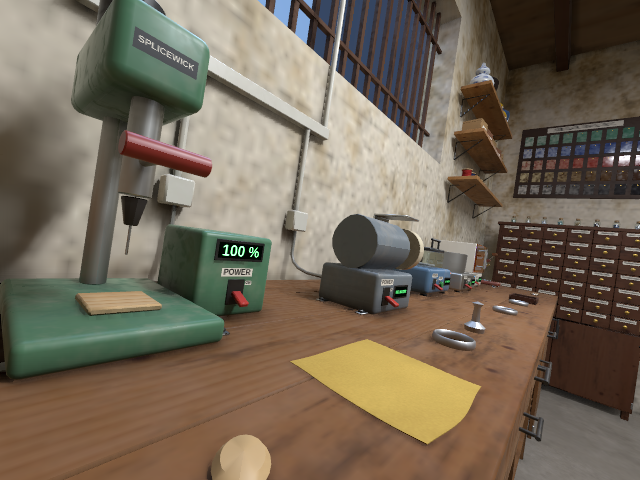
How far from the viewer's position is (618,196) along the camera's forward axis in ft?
7.79

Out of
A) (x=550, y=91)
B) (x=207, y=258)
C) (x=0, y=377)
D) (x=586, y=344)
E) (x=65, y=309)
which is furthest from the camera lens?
(x=550, y=91)

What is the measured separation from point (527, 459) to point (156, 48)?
2169mm

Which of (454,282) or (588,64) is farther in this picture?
(588,64)

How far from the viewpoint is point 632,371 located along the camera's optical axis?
2.05m

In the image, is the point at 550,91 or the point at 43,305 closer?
the point at 43,305

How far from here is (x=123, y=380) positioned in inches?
9.47

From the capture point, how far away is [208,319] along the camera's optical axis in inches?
13.21

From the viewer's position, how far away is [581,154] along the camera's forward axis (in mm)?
2544

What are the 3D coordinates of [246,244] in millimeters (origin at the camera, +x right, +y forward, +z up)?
(-117, 459, -7)

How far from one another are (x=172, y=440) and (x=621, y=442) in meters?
2.75

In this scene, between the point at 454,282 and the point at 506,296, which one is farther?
the point at 506,296

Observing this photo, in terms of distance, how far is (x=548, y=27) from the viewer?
240.3 centimetres

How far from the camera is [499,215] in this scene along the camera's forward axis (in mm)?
2926

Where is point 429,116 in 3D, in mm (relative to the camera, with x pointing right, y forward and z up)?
(725, 1904, 817)

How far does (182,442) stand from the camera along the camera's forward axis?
0.18 meters

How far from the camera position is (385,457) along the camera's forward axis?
7.71 inches

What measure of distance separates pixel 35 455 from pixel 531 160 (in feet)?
11.61

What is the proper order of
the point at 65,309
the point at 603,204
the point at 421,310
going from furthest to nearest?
the point at 603,204, the point at 421,310, the point at 65,309

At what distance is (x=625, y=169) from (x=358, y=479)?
3392mm

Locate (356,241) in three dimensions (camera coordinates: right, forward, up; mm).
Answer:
(82, 650, -3)

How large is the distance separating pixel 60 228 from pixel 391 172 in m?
1.21

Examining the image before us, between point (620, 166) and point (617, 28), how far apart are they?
1.10m
